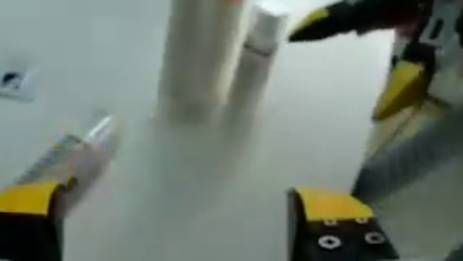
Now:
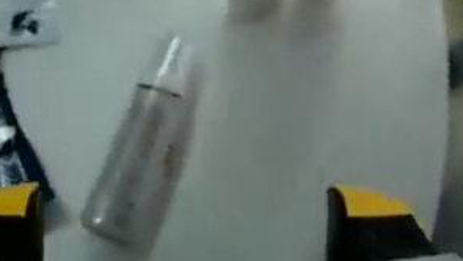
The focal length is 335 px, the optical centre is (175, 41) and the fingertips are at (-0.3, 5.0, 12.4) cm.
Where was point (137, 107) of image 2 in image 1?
[62, 149]
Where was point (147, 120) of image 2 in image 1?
[67, 161]
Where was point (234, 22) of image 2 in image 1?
[160, 120]
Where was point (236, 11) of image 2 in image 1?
[161, 111]
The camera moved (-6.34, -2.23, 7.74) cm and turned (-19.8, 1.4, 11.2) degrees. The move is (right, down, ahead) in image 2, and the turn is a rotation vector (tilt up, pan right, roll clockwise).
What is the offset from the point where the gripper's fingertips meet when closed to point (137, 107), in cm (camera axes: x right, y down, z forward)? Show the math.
In image 1: (62, 149)
Lens distortion: too large to triangulate
Estimated depth: about 17.3 cm
Right of the camera = (x - centre x) * depth / focal length = (137 - 175) * 17.3 / 335 = -2.0 cm
Down from the camera = (y - centre y) * depth / focal length = (107 - 41) * 17.3 / 335 = 3.4 cm
From the fingertips = (right, down, depth) - fingertips = (-2.0, 3.4, 17.3) - (-0.3, 5.0, 12.4) = (-1.7, -1.6, 4.9) cm
Between the fingers? no
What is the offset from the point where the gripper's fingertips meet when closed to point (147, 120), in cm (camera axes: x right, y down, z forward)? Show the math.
In image 1: (67, 161)
Lens distortion: too large to triangulate
Estimated depth: about 16.8 cm
Right of the camera = (x - centre x) * depth / focal length = (147 - 175) * 16.8 / 335 = -1.4 cm
Down from the camera = (y - centre y) * depth / focal length = (120 - 41) * 16.8 / 335 = 4.0 cm
From the fingertips = (right, down, depth) - fingertips = (-1.4, 4.0, 16.8) - (-0.3, 5.0, 12.4) = (-1.1, -1.0, 4.4) cm
Between the fingers? no
